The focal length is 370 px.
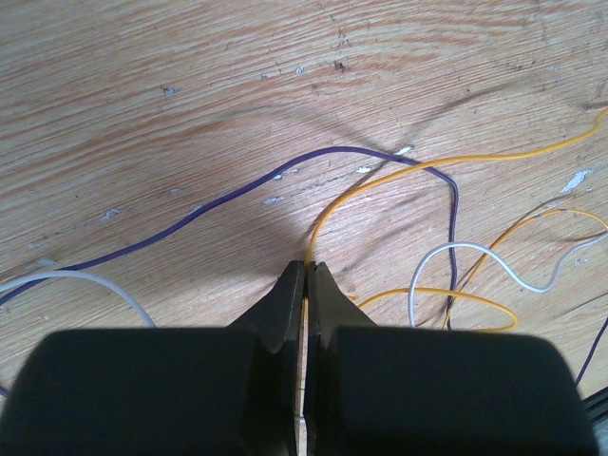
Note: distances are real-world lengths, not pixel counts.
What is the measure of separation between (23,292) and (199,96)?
8.8cm

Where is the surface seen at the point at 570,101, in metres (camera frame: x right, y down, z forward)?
(0.114, -0.055, 0.158)

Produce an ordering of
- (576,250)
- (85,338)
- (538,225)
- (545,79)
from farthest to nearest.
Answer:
(576,250) → (538,225) → (545,79) → (85,338)

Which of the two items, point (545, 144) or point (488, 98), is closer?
point (488, 98)

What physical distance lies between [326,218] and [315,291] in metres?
0.045

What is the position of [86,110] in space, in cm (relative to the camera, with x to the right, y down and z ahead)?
(-6.1, -3.3, 10.4)

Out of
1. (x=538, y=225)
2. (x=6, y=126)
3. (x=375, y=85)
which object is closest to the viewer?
(x=6, y=126)

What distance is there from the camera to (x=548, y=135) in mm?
163

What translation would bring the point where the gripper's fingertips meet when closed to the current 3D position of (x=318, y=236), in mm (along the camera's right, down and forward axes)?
(12, -15, 0)

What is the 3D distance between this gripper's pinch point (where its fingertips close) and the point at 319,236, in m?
0.019

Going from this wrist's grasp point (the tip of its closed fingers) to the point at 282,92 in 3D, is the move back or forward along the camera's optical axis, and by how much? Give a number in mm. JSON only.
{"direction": "back", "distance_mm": 31}

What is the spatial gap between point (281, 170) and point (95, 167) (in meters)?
0.059

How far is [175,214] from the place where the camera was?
12.6cm

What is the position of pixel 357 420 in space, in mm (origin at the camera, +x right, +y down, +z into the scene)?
(4, 15, 30)

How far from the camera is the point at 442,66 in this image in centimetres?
13.2

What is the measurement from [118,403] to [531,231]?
0.687ft

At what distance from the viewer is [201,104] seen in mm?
113

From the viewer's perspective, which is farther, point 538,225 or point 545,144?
point 538,225

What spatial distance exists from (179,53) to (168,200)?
0.150ft

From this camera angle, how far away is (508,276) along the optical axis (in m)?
0.204

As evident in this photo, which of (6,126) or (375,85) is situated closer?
(6,126)

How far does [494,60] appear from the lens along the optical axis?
0.137 meters

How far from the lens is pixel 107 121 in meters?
0.107

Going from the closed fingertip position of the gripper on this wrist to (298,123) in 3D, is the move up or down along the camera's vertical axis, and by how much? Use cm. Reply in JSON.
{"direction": "up", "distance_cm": 5.4}

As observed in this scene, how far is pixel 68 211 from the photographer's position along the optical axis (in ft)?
0.377

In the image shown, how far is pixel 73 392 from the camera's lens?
31 mm

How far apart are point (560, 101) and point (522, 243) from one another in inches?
2.86
